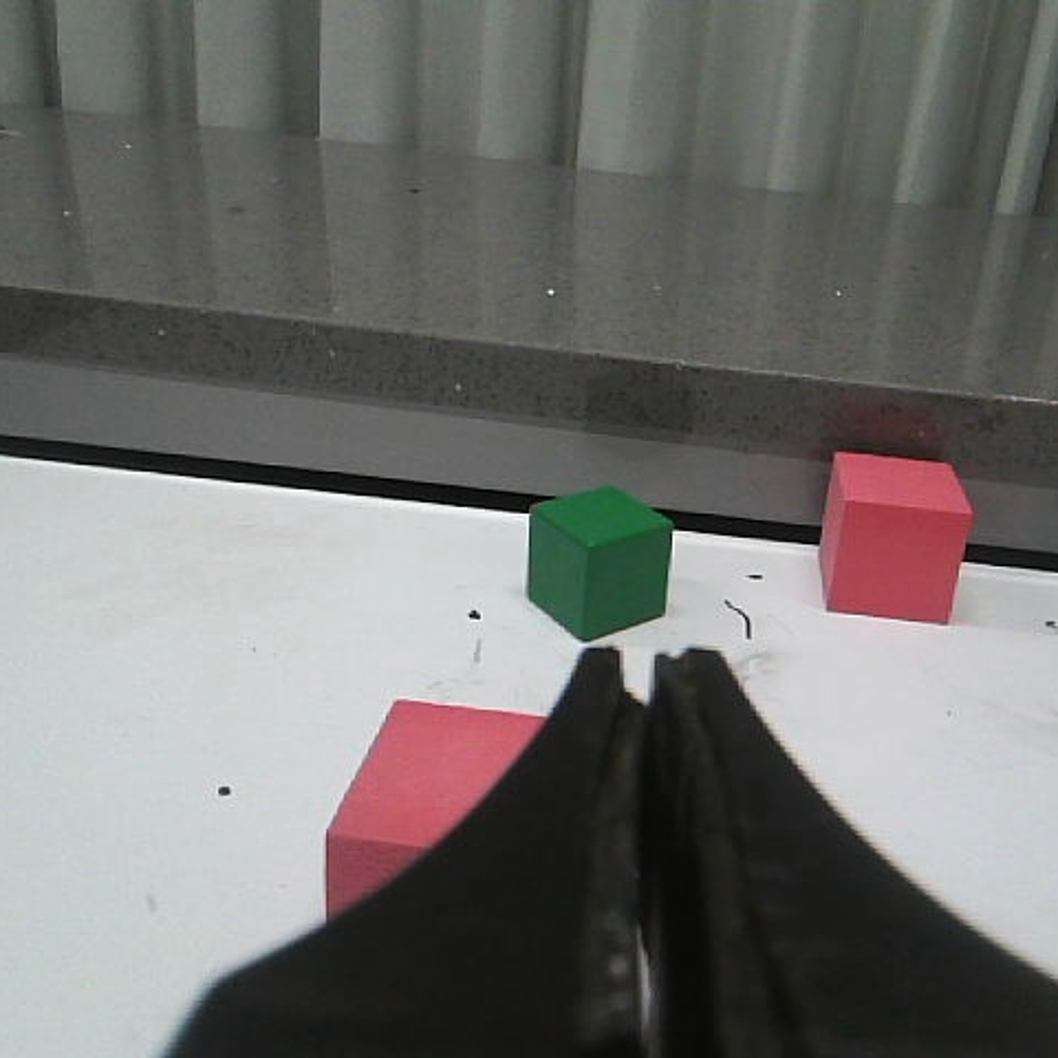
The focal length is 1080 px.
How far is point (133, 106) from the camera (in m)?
1.16
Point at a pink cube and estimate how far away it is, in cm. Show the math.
Pixel: (898, 516)
Endpoints: (886, 616), (905, 459)
Size in pixels = √((905 - 886)² + (616 - 459)²) = 158 px
Actual size ≈ 8.0 cm
Depth = focal length · actual size / size in pixels = 1080 · 8.0 / 158 = 54.7 cm
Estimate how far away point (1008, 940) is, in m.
0.34
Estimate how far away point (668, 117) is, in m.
1.11
